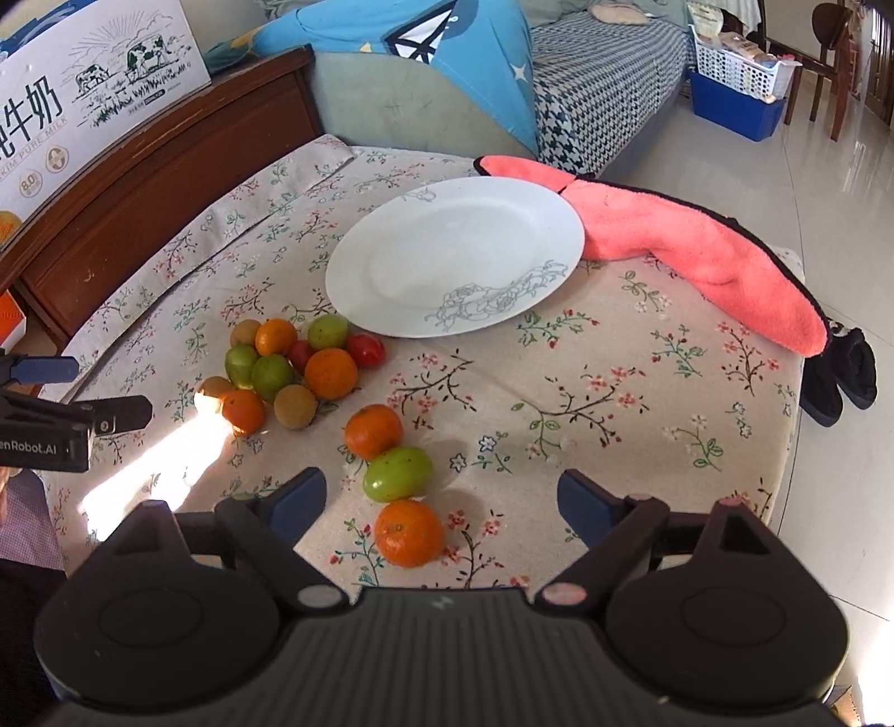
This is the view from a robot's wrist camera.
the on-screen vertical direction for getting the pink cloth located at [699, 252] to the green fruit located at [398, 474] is down
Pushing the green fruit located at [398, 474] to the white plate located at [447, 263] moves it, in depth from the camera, farther
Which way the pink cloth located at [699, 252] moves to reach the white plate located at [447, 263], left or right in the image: left.
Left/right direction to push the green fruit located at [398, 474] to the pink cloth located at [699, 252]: right.
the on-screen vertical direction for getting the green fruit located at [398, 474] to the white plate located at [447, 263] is up
